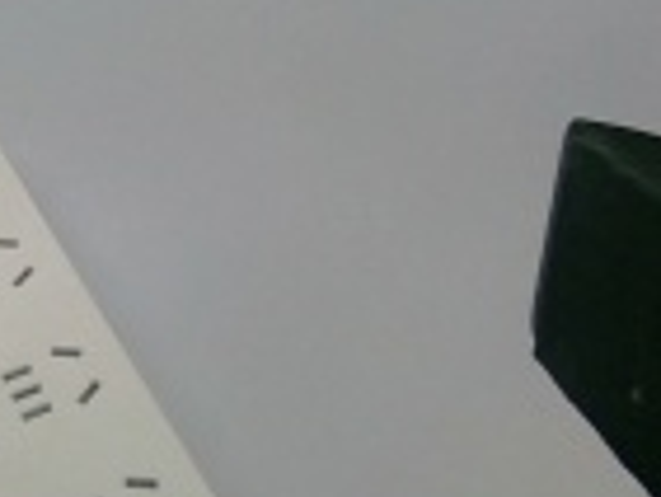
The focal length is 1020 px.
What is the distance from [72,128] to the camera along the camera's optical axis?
0.359 metres

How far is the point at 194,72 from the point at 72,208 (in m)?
0.086

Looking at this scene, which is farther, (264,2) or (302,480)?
(264,2)

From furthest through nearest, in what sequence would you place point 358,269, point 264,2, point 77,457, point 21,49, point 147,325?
point 264,2, point 21,49, point 358,269, point 147,325, point 77,457

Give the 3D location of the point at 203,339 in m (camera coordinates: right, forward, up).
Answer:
(-0.039, 0.308, -0.028)

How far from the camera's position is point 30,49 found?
38.4 cm

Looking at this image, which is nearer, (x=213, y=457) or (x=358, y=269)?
(x=213, y=457)

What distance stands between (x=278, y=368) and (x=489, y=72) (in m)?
0.170

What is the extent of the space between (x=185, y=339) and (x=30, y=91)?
12.6 cm

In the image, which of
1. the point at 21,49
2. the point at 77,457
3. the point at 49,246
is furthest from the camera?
the point at 21,49

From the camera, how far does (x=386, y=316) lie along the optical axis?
32.6 cm

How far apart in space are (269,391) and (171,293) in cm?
4.6

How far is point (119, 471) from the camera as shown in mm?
239

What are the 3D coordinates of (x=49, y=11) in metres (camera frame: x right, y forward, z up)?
(-0.115, 0.403, 0.097)

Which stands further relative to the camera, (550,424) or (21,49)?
(21,49)

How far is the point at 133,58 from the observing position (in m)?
0.391

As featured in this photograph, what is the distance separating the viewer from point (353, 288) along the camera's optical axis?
13.04 inches

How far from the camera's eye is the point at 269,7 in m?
0.425

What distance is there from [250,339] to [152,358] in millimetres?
31

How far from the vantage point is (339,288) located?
0.330 metres

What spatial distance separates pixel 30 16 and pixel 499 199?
0.196 m

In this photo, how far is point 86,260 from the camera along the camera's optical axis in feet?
1.049

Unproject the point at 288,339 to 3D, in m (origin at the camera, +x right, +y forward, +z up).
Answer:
(-0.014, 0.313, -0.028)
